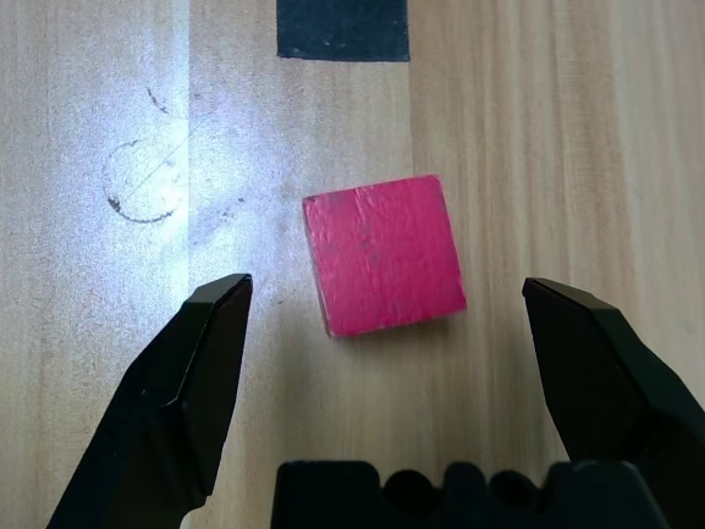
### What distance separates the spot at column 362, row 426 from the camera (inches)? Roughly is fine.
6

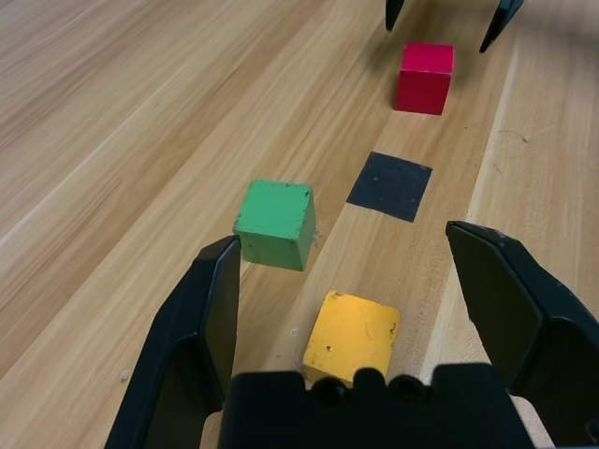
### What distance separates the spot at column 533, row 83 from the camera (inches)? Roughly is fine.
13

